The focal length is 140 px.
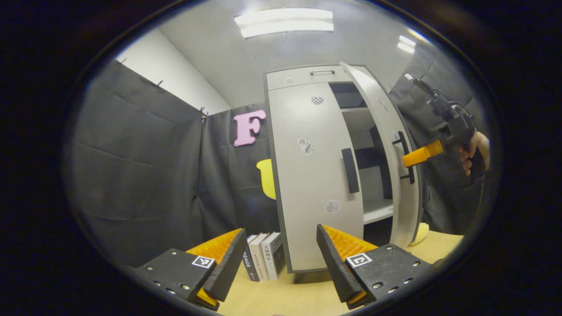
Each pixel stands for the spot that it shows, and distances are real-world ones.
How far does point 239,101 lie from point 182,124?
1952 mm

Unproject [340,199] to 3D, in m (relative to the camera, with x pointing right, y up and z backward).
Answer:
(0.193, -0.141, -0.398)

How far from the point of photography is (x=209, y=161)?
3.481ft

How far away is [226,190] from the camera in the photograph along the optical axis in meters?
1.016

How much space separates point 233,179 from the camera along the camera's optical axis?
103.3 cm

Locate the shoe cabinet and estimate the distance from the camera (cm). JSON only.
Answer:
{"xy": [307, 175], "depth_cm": 43.8}

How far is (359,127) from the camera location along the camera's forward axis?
2.193 ft

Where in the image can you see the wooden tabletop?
(281, 299)

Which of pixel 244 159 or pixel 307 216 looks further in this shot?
pixel 244 159

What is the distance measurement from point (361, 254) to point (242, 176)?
3.381ft

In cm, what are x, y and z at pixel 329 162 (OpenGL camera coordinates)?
(15.8, -0.9, -43.0)

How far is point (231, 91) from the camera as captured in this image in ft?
7.364

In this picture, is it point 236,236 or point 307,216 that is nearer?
point 236,236

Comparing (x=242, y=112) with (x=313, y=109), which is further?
(x=242, y=112)

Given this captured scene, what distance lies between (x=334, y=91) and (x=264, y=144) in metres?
0.679

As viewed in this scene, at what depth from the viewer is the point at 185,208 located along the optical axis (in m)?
0.766

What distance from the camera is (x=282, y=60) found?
1651mm

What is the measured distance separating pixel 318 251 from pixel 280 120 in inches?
21.78

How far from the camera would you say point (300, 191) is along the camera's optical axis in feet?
1.416
